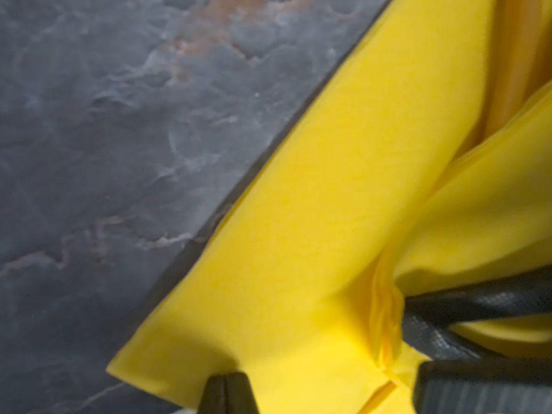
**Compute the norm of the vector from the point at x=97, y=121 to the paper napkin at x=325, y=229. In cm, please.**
approximately 6.5cm

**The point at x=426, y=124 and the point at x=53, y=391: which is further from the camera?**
the point at x=426, y=124

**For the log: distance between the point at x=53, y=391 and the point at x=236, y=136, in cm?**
approximately 7.8cm

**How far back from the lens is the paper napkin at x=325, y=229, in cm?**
approximately 9.5cm

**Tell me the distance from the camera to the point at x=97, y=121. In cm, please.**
approximately 6.2cm

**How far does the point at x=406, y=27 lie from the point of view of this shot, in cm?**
approximately 8.8cm

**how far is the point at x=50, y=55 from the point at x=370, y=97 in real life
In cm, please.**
approximately 7.5cm

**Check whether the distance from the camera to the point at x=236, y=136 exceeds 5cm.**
yes

